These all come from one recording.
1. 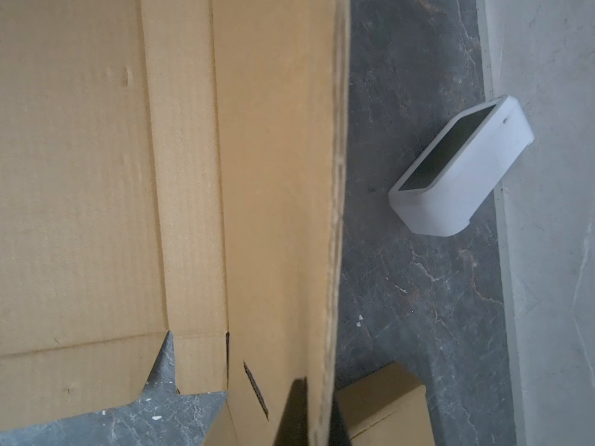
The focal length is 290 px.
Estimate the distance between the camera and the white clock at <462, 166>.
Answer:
0.238 m
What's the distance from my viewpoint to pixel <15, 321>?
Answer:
0.218 m
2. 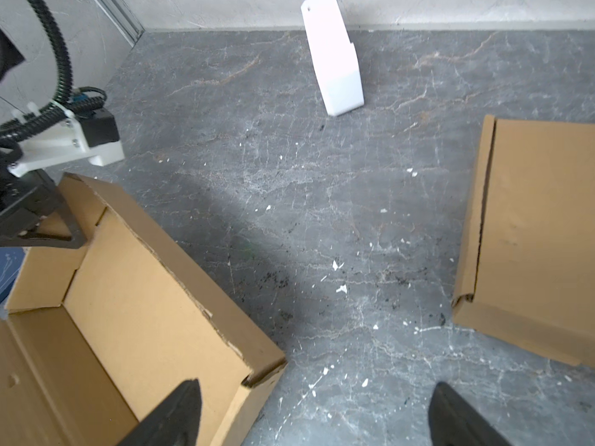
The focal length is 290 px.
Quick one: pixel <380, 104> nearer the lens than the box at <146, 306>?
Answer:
No
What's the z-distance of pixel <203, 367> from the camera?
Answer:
0.266 m
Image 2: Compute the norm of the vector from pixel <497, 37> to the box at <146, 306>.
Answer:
0.500 m
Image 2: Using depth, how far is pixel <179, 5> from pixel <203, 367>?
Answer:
0.637 m
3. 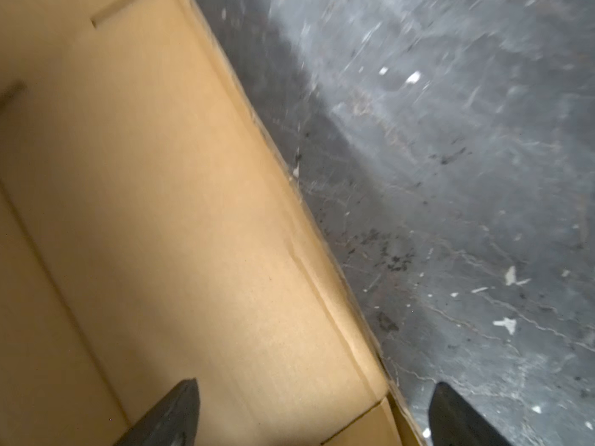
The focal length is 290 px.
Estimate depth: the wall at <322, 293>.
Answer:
0.161 m
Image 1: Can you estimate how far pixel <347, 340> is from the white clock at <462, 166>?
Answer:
0.197 m
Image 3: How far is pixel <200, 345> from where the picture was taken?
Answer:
0.175 m
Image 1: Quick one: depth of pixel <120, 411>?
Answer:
0.245 m
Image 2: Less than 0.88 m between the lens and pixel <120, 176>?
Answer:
Yes
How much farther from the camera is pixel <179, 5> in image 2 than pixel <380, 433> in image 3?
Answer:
0.450 m
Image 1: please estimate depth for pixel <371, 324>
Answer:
0.308 m
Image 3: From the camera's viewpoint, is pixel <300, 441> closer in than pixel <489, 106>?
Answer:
No
